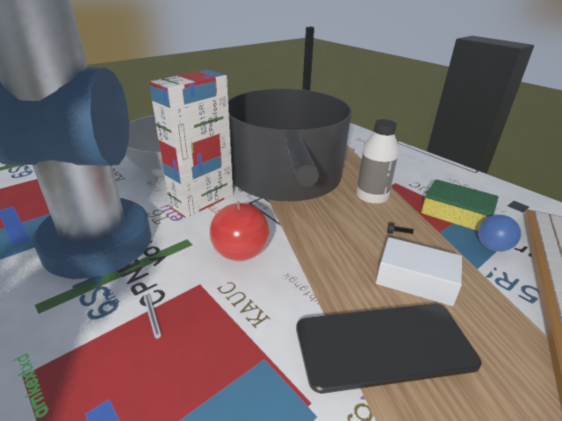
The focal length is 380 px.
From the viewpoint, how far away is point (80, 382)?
1.062ft

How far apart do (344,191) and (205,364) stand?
355 millimetres

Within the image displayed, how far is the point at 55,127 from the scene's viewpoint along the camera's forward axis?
342mm

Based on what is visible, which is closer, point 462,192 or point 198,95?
point 198,95

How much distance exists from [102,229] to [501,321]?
445 mm

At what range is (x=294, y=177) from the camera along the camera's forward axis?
1.806ft

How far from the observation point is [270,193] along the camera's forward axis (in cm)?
56.9

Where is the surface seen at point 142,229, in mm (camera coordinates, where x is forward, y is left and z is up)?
(455, 167, -23)

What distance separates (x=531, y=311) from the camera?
0.40 metres

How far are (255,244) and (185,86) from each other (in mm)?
204

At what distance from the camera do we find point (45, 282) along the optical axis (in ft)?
1.38

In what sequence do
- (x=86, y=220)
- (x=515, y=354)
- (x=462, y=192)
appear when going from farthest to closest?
(x=462, y=192), (x=86, y=220), (x=515, y=354)

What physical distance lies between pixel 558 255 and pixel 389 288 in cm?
21.8

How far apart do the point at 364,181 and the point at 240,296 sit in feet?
0.88

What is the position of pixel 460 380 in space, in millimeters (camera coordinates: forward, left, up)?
(334, -159, -151)

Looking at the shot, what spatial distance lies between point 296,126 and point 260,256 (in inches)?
12.80

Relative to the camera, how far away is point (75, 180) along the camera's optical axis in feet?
1.27

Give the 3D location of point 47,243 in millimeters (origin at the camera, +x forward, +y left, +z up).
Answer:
(424, 262, -37)

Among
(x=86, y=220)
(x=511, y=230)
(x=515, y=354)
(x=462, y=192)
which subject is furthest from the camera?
(x=462, y=192)

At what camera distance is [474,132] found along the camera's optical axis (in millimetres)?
1886

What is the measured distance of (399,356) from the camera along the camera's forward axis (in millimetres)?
343

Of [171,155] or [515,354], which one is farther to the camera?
[171,155]

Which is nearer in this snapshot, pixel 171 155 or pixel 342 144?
pixel 171 155
